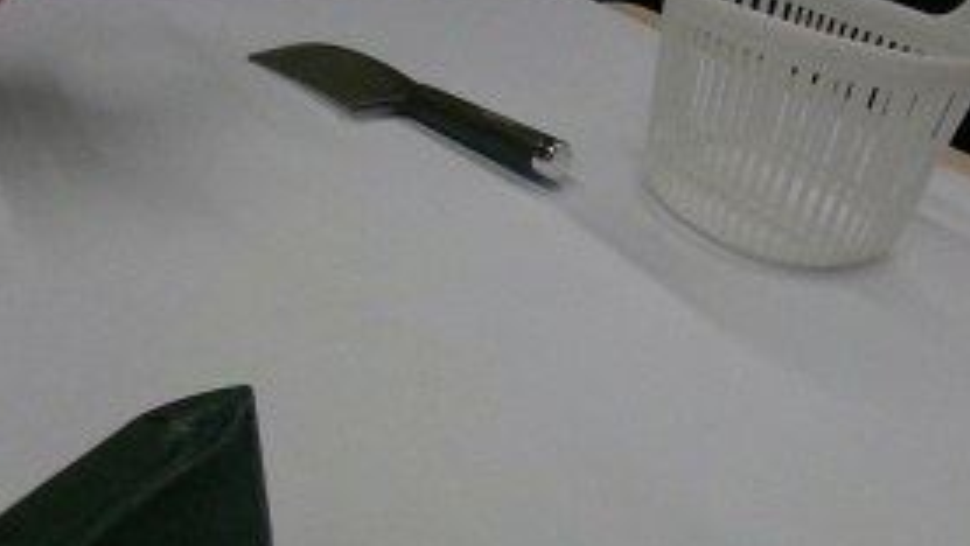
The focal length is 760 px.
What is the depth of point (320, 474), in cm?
20.7
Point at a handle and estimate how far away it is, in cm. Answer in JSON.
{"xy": [502, 138], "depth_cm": 36.1}
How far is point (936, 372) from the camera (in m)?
0.281
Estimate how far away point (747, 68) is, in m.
0.287
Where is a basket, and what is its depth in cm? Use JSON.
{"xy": [821, 78], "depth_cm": 27.6}
